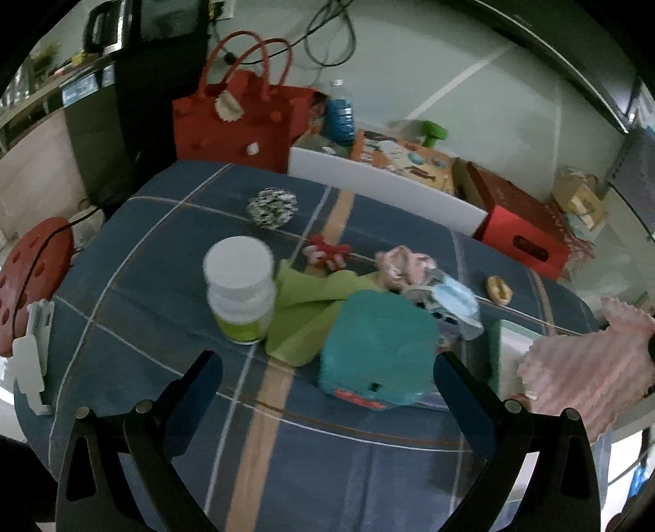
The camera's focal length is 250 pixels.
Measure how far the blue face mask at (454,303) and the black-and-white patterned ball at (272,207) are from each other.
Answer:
Roughly 10.1 inches
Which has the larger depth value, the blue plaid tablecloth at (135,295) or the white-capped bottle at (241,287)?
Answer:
The blue plaid tablecloth
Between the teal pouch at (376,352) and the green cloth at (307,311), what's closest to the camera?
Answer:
The teal pouch
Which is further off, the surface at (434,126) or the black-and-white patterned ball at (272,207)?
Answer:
The surface at (434,126)
